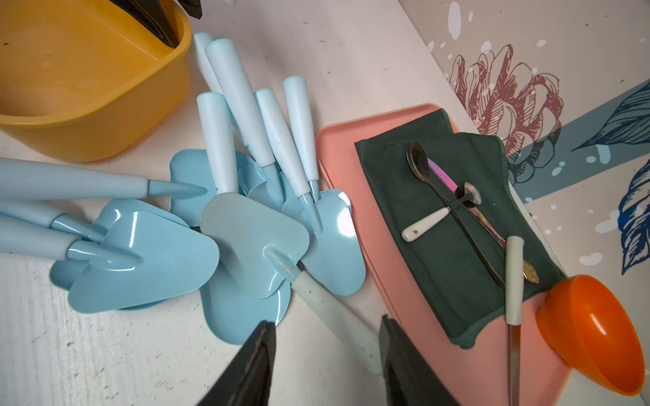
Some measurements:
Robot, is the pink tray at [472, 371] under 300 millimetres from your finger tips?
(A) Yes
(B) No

(A) Yes

